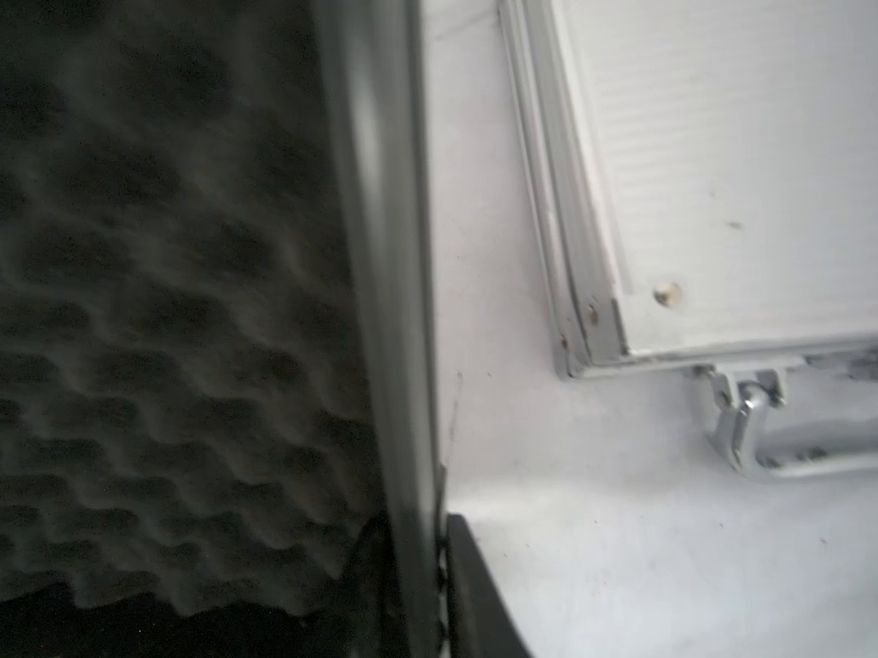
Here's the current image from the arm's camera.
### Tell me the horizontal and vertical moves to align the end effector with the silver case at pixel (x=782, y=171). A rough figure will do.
0.11m to the right and 0.08m up in the end effector's frame.

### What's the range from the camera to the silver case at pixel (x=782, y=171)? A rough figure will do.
Around 0.11m.

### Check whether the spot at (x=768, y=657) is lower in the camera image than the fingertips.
Yes.

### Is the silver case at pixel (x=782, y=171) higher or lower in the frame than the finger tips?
In the frame, the silver case at pixel (x=782, y=171) appears higher than the finger tips.

